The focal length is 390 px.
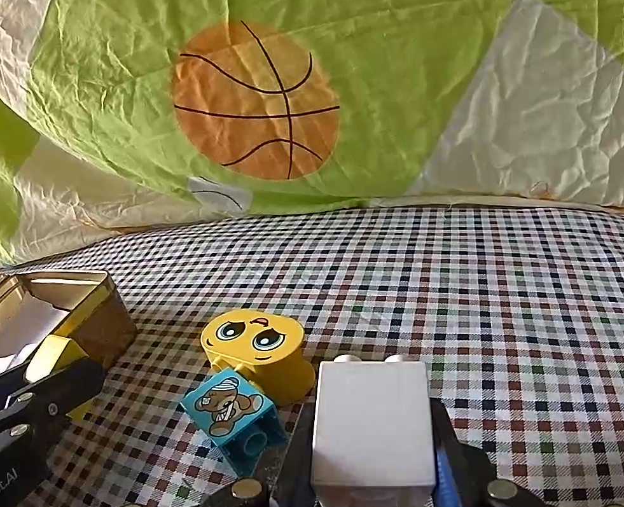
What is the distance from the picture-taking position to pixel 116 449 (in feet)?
0.593

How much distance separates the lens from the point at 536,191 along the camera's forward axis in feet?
1.061

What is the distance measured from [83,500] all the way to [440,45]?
39.3cm

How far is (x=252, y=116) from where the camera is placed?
0.336 meters

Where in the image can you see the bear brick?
[233,416]

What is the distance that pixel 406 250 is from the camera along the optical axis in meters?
0.304

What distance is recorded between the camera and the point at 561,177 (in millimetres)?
307

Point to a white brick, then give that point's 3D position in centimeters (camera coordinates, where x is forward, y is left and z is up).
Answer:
(374, 432), at (9.1, -1.5, -4.5)

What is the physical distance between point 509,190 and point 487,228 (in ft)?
0.172

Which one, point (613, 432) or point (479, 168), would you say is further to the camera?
point (479, 168)

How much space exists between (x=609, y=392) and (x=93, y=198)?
21.19 inches

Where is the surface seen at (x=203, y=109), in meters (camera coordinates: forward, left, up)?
(0.339, 0.104, 0.135)

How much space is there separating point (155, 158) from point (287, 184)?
0.480 feet

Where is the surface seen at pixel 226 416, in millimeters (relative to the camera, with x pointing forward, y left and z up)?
(153, 38, -67)

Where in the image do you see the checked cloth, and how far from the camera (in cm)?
[588, 353], 17.4 cm

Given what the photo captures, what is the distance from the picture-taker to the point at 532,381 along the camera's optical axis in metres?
0.167

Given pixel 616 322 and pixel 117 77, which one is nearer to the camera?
pixel 616 322

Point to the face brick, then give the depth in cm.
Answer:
[255, 350], 18.9 cm

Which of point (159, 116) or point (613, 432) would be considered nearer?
point (613, 432)

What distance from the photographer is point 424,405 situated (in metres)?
0.095

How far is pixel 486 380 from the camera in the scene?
0.176 m
